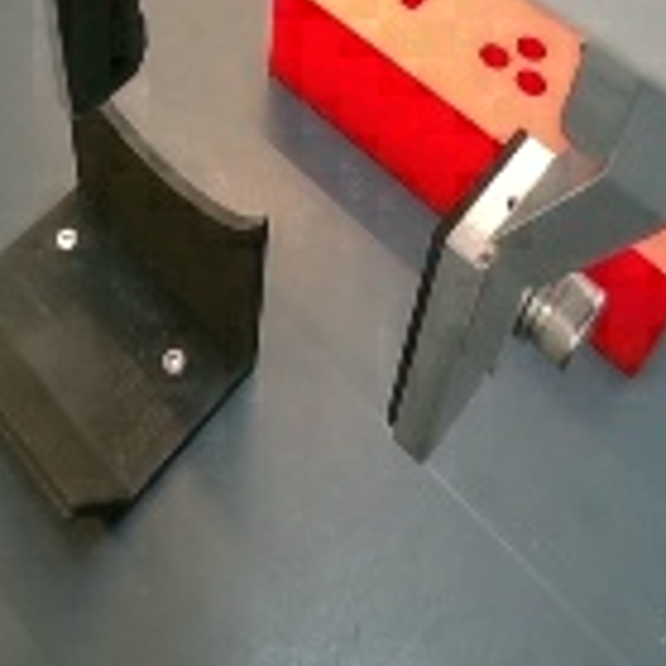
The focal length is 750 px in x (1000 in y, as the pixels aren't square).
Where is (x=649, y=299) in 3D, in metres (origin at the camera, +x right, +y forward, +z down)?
(0.134, 0.347, -0.010)

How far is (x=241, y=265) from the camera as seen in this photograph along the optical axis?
0.299 metres

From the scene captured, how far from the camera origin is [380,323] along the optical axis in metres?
0.366

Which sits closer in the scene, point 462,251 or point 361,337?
point 462,251

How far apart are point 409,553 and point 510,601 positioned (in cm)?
4.1

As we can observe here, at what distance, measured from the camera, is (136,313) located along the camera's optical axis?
1.108 ft

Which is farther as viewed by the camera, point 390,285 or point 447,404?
point 390,285

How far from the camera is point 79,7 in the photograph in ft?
0.525

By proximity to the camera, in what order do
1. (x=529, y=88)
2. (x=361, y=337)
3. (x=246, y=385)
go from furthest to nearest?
(x=529, y=88) → (x=361, y=337) → (x=246, y=385)

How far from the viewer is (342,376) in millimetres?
348

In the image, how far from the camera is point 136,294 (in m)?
0.343

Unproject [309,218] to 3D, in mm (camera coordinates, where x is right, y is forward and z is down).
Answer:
(-13, 390, -44)

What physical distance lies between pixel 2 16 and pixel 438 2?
25.4 cm

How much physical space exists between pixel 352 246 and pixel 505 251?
276 millimetres

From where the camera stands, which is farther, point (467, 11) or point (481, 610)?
point (467, 11)

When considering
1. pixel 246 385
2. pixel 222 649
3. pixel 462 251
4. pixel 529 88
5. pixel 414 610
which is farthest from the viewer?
pixel 529 88

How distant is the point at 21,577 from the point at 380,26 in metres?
0.260

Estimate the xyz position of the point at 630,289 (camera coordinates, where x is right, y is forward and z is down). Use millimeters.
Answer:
(128, 350, -14)

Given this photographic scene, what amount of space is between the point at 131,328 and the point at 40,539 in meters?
0.083

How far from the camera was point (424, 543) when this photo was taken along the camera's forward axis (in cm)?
31.6

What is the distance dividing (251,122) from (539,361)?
178 mm

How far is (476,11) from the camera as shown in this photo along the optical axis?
1.312 ft

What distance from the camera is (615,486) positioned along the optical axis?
1.127ft
